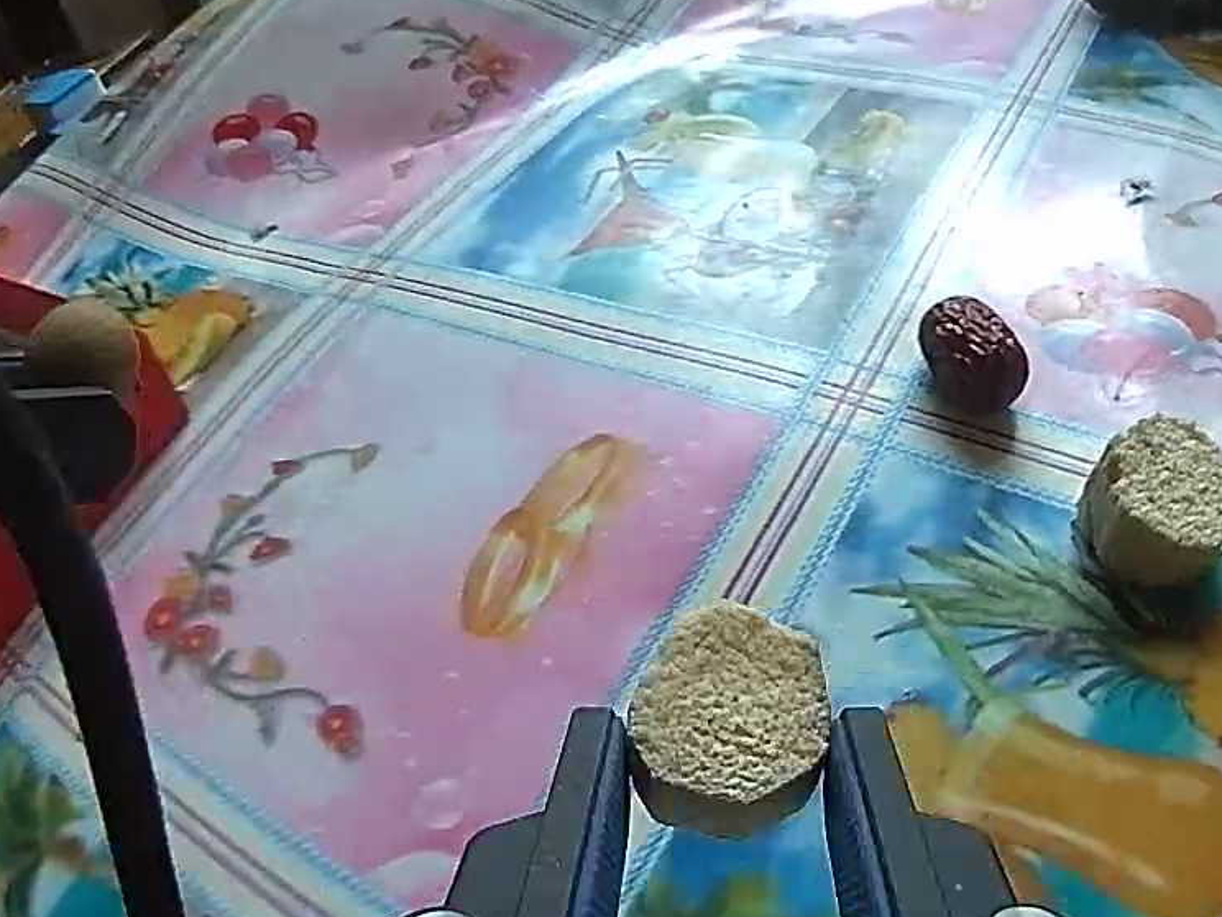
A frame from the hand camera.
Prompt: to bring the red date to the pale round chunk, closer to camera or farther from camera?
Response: closer

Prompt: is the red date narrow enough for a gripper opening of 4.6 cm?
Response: yes

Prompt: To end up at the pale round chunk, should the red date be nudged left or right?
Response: left

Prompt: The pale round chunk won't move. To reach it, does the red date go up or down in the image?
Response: down

